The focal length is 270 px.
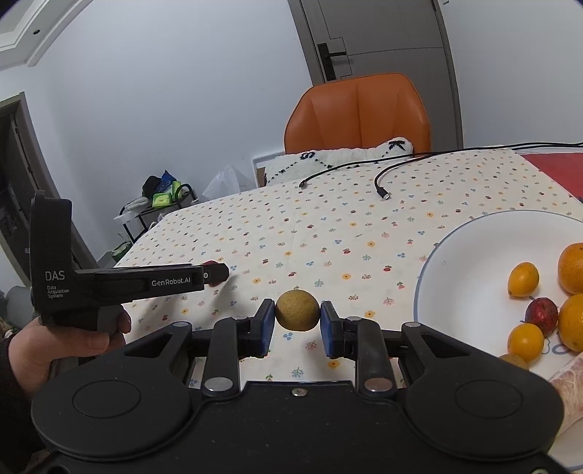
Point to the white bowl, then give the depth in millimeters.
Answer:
(456, 277), 166 millimeters

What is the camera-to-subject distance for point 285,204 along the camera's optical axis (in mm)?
405

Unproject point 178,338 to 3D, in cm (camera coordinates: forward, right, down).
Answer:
(7.8, -3.9, 3.1)

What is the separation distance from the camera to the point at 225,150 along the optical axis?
168.1cm

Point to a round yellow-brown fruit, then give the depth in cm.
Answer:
[298,310], 13.0 cm

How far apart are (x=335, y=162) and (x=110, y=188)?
2078 millimetres

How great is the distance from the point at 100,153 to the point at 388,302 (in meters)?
2.424

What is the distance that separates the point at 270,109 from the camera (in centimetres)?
151.8

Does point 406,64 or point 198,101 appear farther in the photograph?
point 198,101

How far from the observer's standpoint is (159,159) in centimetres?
174.3

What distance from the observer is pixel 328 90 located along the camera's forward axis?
81.1 cm

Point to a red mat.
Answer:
(554, 164)

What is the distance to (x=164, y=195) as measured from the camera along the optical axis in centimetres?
166.2

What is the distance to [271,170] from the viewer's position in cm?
85.6

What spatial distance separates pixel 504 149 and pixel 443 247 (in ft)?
1.274

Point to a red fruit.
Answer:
(543, 315)

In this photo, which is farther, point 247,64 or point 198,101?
point 198,101

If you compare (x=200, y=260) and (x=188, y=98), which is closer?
(x=200, y=260)

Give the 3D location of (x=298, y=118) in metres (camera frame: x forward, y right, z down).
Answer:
(0.839, -0.004, -0.405)

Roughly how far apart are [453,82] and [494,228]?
1628 millimetres

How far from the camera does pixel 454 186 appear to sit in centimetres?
30.7
